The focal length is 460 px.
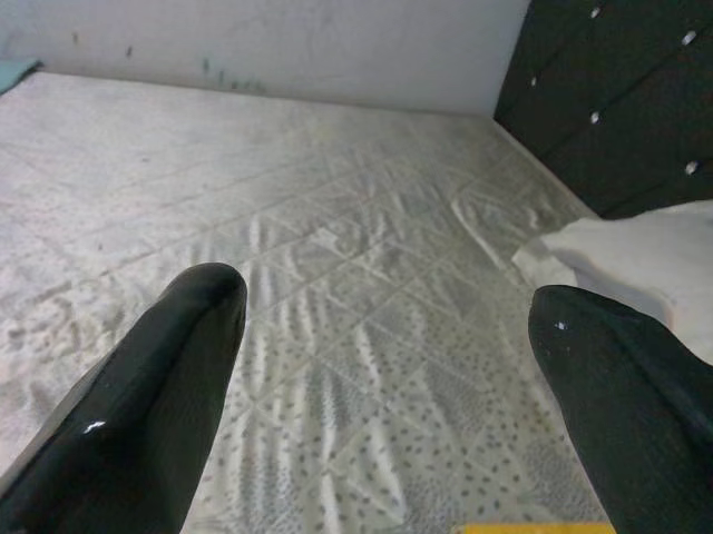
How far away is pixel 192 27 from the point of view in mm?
1113

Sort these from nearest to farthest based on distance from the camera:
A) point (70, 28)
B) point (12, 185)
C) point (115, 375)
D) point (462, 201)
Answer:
point (115, 375) → point (12, 185) → point (462, 201) → point (70, 28)

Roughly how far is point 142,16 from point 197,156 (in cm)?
48.6

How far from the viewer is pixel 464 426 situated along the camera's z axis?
0.49 meters

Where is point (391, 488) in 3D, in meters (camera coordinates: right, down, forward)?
(0.028, 0.208, 0.422)

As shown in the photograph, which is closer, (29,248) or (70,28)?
(29,248)

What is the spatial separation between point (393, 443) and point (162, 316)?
42.7 centimetres

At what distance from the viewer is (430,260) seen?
732 millimetres

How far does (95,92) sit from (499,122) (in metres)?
1.05

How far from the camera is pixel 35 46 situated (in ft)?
3.57

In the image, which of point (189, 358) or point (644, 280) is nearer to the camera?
point (189, 358)

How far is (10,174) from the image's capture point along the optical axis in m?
0.73

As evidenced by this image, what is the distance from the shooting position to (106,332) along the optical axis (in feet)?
1.68

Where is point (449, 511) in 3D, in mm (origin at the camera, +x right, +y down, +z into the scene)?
(80, 226, 416)

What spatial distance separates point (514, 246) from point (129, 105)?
2.902 feet

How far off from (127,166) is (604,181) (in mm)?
931

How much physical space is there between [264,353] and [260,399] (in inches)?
2.52

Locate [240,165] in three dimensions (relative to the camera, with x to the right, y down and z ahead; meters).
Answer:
(-0.236, -0.196, 0.879)

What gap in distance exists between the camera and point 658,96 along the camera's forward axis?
819mm

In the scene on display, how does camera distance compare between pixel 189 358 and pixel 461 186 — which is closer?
pixel 189 358

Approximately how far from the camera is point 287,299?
1.971ft

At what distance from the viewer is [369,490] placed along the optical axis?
0.42 meters

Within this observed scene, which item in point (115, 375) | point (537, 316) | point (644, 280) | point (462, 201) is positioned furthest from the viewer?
point (462, 201)
